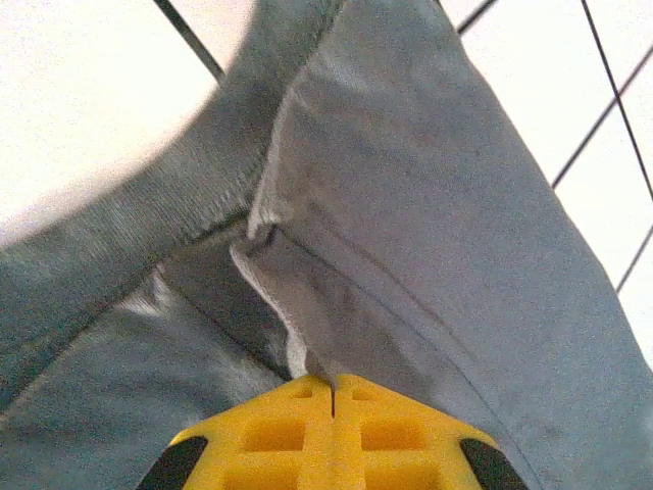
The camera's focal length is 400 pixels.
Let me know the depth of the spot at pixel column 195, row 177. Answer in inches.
5.0 inches
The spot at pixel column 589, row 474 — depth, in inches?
9.7 inches
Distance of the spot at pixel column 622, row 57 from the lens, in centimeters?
24.6 centimeters
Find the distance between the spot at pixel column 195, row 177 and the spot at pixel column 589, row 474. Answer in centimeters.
28.7 centimeters
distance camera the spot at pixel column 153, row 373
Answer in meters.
0.118 meters
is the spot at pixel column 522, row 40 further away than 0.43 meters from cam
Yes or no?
No
